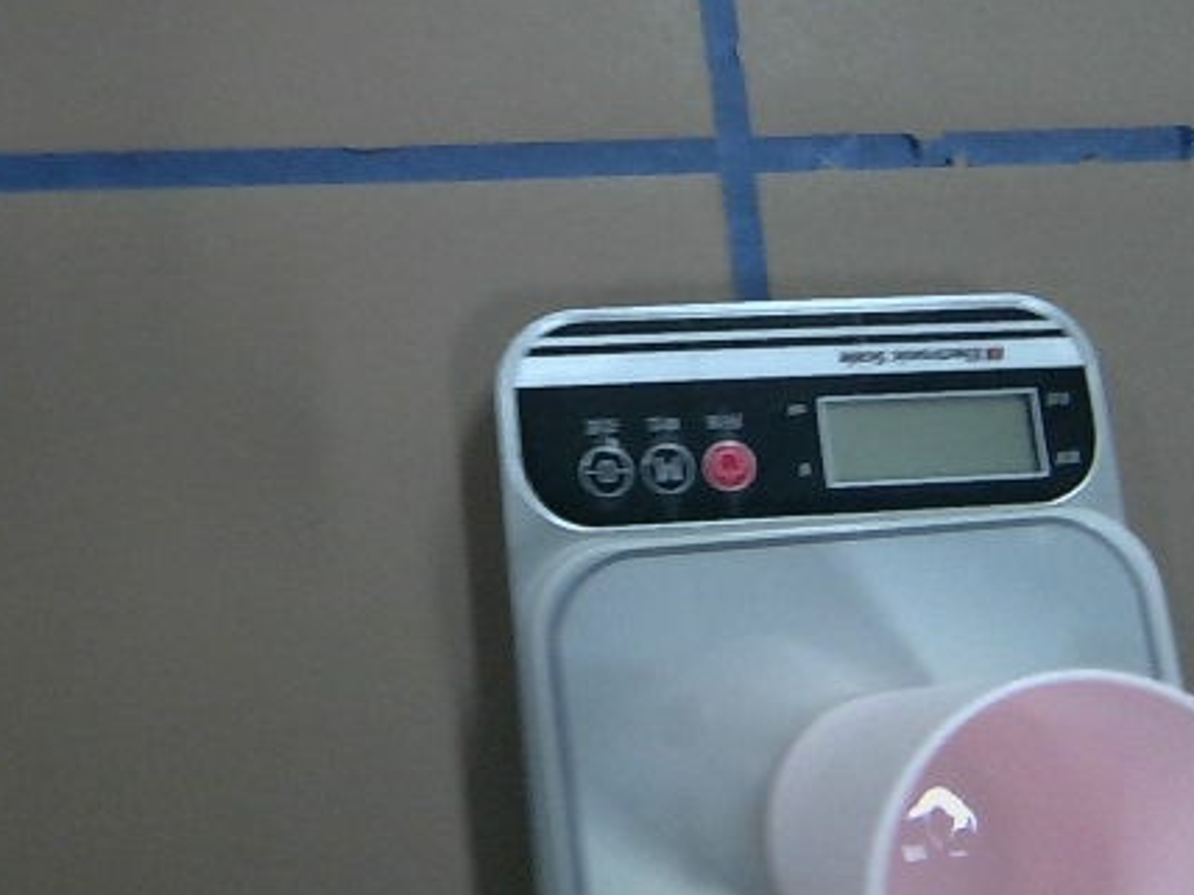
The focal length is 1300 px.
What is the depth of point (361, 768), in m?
0.30
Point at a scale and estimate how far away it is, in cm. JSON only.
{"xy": [788, 508], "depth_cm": 30.6}
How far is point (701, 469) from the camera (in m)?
0.31
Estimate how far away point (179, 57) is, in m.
0.33
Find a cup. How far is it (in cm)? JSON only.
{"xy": [1072, 807], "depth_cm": 25.4}
